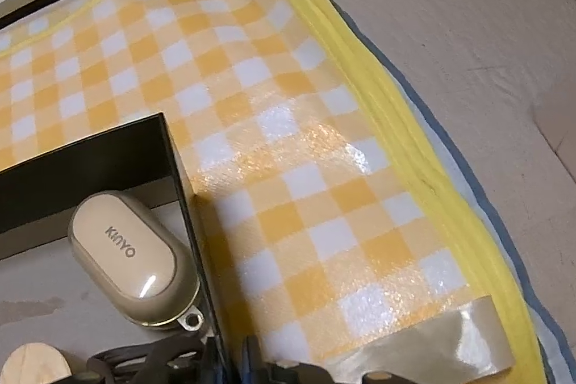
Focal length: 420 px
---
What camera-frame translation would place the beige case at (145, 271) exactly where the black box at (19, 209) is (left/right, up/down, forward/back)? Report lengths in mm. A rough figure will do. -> left: 72, then up: 28, then forward: 22
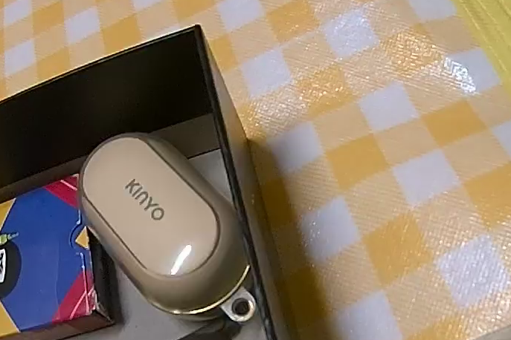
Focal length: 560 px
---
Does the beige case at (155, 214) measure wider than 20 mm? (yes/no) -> yes
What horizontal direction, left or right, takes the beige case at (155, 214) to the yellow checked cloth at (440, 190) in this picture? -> right
